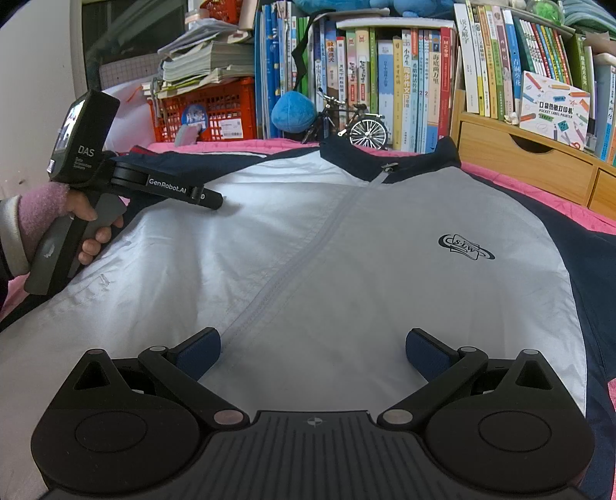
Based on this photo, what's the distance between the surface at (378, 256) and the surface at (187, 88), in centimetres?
49.5 cm
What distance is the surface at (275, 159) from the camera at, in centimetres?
36.2 cm
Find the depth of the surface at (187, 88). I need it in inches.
17.3 in
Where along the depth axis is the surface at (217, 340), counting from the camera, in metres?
0.130 m
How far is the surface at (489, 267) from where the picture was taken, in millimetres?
175 mm
